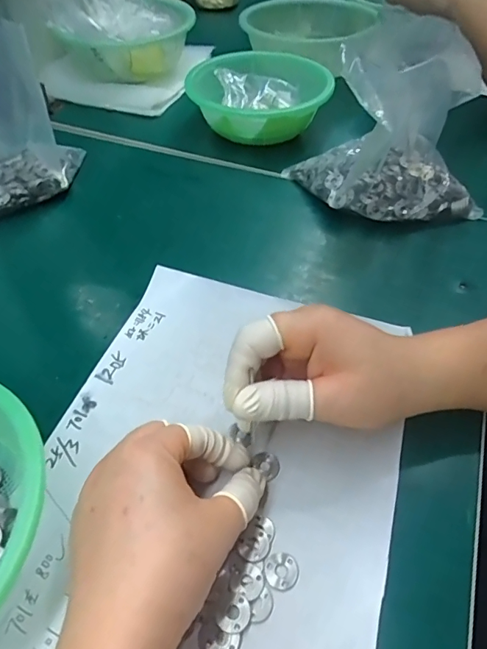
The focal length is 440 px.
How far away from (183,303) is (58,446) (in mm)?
135

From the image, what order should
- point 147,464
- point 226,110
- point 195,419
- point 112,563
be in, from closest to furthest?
1. point 112,563
2. point 147,464
3. point 195,419
4. point 226,110

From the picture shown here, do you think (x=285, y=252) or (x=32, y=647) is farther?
(x=285, y=252)

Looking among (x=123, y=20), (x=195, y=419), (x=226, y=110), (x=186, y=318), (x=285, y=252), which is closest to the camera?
(x=195, y=419)

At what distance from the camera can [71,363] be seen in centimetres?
31.8

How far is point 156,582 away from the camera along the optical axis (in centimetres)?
16.9

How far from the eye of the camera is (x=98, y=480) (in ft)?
0.67

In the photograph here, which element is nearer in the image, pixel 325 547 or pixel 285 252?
pixel 325 547

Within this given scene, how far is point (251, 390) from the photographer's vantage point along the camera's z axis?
0.755 ft

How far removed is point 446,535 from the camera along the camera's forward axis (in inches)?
9.77

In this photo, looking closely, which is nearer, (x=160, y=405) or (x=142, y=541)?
(x=142, y=541)

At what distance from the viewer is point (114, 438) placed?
0.27 metres

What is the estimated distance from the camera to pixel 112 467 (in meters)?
0.20

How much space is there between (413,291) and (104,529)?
0.965 ft

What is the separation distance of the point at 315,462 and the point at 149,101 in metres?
0.52

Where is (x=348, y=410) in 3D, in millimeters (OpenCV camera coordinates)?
(54, 45, 230)

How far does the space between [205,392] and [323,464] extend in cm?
9.0

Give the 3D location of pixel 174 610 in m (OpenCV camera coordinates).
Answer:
(-0.026, 0.107, 0.166)

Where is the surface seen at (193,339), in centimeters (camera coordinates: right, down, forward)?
(-3.7, 1.1, 33.0)

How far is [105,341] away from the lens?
332 mm

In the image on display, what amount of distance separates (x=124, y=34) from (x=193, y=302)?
459mm

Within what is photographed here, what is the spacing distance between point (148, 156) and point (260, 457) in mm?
365

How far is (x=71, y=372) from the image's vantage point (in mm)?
312
